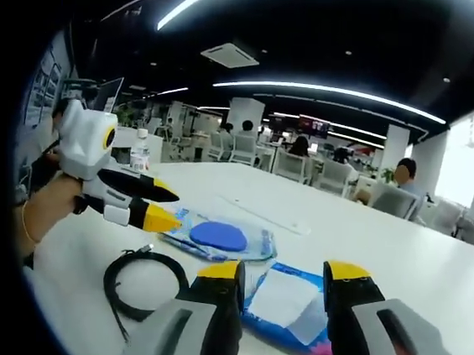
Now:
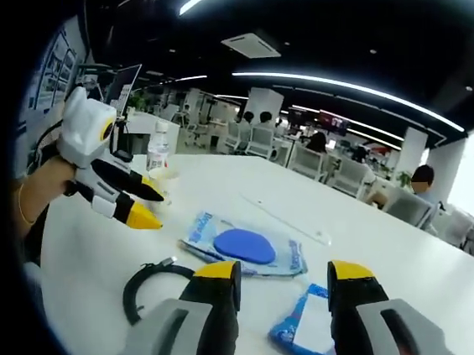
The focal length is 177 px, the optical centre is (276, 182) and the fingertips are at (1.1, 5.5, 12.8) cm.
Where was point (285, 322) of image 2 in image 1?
[249, 299]
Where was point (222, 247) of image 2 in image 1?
[198, 238]
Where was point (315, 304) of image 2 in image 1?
[277, 278]
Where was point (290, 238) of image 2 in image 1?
[263, 228]
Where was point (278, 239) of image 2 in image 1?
[251, 229]
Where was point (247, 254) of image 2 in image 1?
[220, 243]
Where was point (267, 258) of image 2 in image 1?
[239, 245]
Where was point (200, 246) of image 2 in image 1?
[176, 236]
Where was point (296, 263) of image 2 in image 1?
[267, 249]
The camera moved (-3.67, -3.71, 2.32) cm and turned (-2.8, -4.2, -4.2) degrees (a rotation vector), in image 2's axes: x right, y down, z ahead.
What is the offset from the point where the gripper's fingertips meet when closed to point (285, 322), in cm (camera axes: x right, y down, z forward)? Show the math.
Match in image 1: (249, 299)
Lens distortion: too large to triangulate
Depth by eye: about 15.4 cm
Right of the camera: about 1.1 cm
Down from the camera: about 15.9 cm
Offset = (right, down, depth) - fingertips = (1.1, 15.9, 15.4) - (1.1, 5.5, 12.8) = (0.0, 10.4, 2.6) cm
Is that point where the fingertips would close? no
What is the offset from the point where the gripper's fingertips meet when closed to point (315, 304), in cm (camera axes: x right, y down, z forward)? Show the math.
Match in image 1: (277, 278)
Lens distortion: too large to triangulate
Depth by eye: about 16.6 cm
Right of the camera: about 4.6 cm
Down from the camera: about 14.1 cm
Offset = (right, down, depth) - fingertips = (4.6, 14.1, 16.6) - (1.1, 5.5, 12.8) = (3.5, 8.6, 3.8) cm
Is that point where the fingertips would close? no
